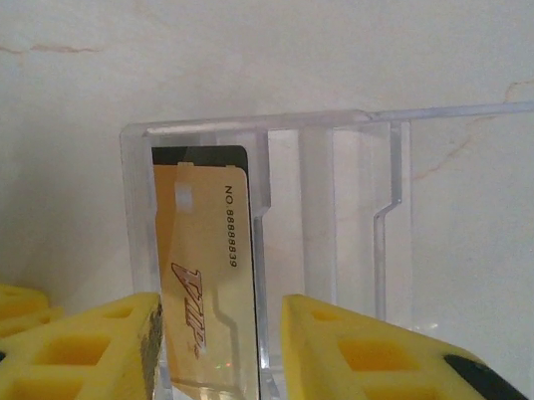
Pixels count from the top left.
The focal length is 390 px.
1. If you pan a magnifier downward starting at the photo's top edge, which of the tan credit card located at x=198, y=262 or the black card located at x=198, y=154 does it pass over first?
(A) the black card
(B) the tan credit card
A
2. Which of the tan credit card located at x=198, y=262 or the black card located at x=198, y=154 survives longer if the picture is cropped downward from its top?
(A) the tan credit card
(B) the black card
A
